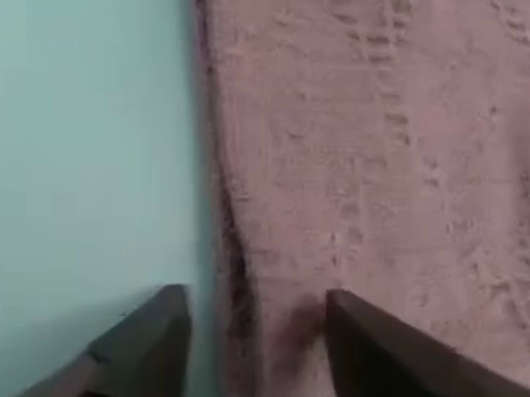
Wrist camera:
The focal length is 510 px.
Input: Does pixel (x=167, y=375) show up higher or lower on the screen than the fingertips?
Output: Lower
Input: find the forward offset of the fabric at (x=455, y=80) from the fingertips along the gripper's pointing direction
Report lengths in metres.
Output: 0.041 m
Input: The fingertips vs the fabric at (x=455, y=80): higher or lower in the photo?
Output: Lower
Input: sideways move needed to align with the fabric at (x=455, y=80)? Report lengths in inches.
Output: Right 2.2 in
